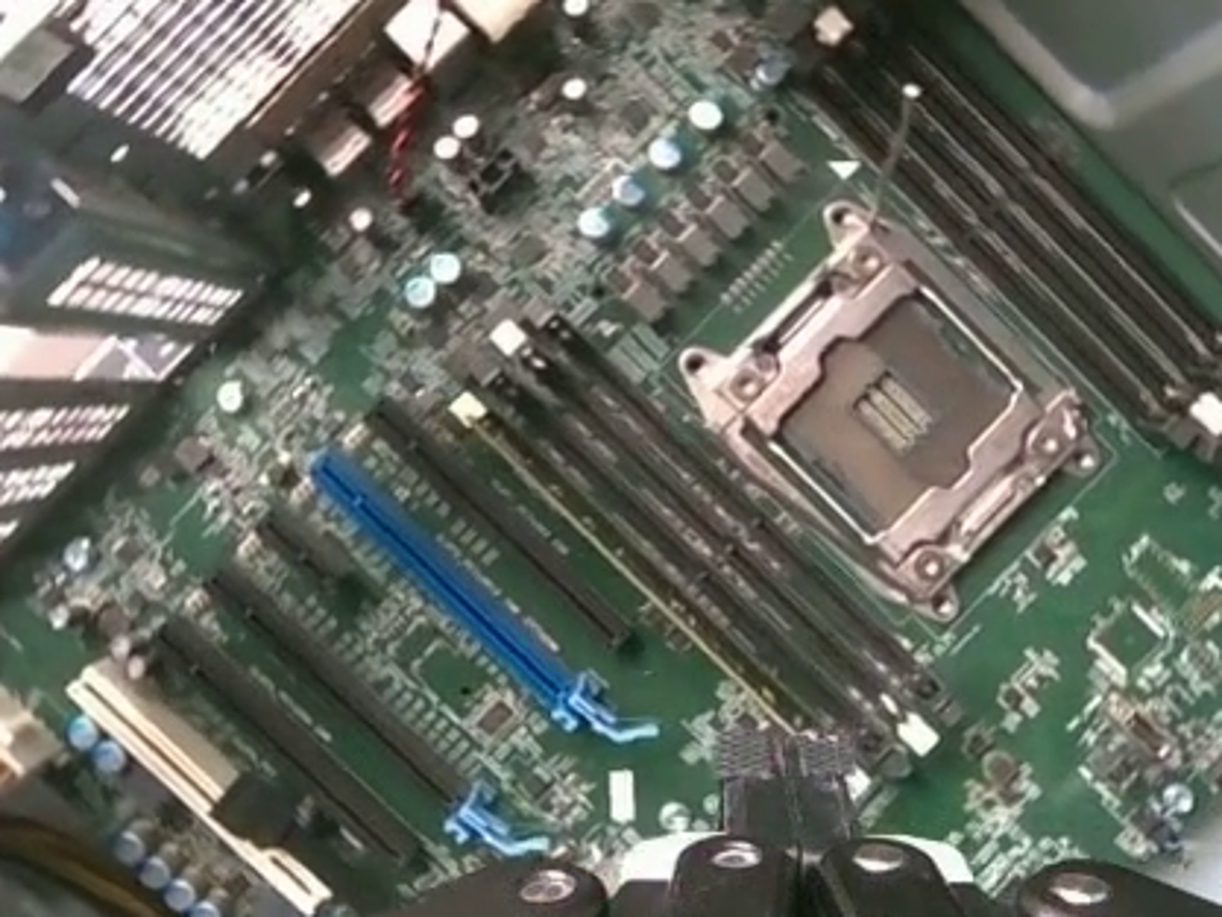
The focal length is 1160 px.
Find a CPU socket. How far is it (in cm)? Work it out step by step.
Position in the image: (880, 402)
Edges: (782, 305), (1006, 520)
Apparent span = sqrt((1006 - 782)^2 + (520 - 305)^2) = 310 px
Actual span: about 8.4 cm
Depth = focal length * actual span / apparent span = 1160 * 8.4 / 310 = 31.4 cm
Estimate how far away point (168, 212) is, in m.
0.251
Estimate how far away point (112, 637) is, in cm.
30.5
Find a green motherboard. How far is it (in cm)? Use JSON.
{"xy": [581, 470], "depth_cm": 31.0}
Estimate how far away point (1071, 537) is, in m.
0.320
